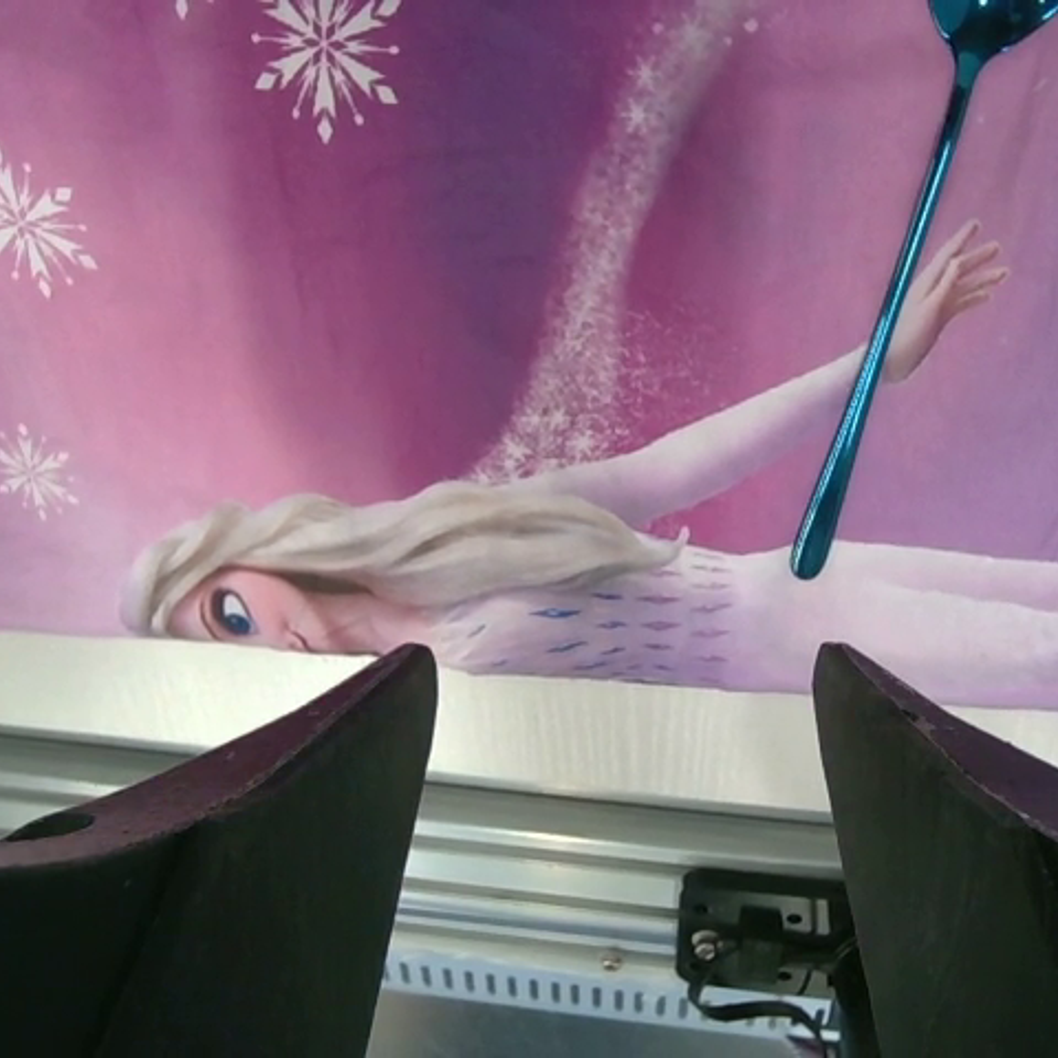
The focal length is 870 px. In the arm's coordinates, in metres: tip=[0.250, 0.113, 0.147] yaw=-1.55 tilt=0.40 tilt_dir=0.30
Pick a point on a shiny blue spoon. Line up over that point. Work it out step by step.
Shiny blue spoon: pixel (979, 31)
Going straight down, the gripper lands at: (676, 402)
Offset right in the picture ≈ 0.071 m
Offset up in the picture ≈ 0.101 m
Picture right, in the arm's axes = (cos(yaw), sin(yaw)) = (cos(-1.55), sin(-1.55)) = (0.021, -1.000)
Picture up, in the arm's axes = (-sin(yaw), cos(yaw)) = (1.000, 0.021)
Move = offset right * picture right + offset up * picture up = 0.071 * (0.021, -1.000) + 0.101 * (1.000, 0.021) = (0.102, -0.069) m
Goal = tip + move = (0.250, 0.113) + (0.102, -0.069) = (0.352, 0.044) m
Distance to move = sqrt(0.102^2 + (-0.069)^2) = 0.123 m
Lined up before the move (within 0.02 m)? 0.123 >= 0.02, so no
